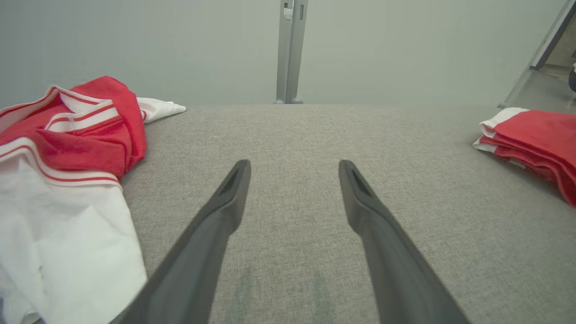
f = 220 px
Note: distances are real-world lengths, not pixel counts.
- If I drew a straight line from the point at (119, 103) to the point at (437, 126), how long would it be?
- They're about 45.1 cm apart.
- Measure the point at (407, 150) to the point at (216, 177), straight line.
- About 23.5 cm.
- How far away from the viewer does the point at (212, 130) sit?
- 28.6 cm from the camera.
- Measure how much further back the point at (437, 126) is relative to the point at (216, 177).
- by 14.1 cm
- From the camera's point of view, is the point at (413, 182) more than 10 cm away? Return a boolean.
- true
- How far is the point at (413, 182) to the point at (115, 132)?
- Roughly 31.1 cm in a straight line.
